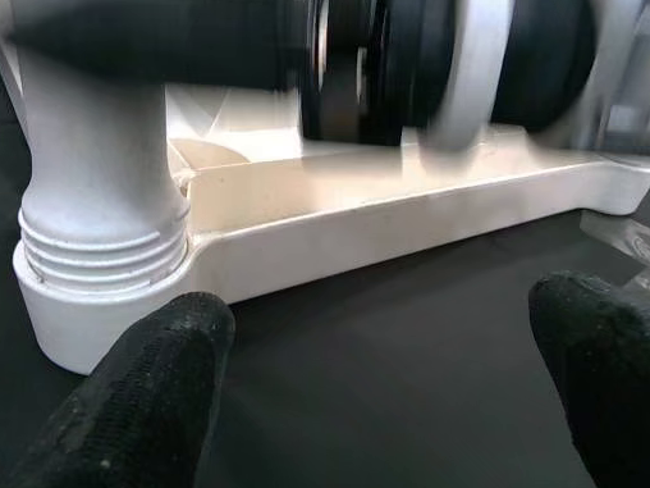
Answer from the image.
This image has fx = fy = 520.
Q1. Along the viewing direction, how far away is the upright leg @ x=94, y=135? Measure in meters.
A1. 0.151 m

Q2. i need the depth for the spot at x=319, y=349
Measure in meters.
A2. 0.216 m

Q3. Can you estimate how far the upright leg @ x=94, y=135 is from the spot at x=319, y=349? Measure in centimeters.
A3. 11.8 cm

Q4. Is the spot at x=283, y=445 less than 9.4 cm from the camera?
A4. nope

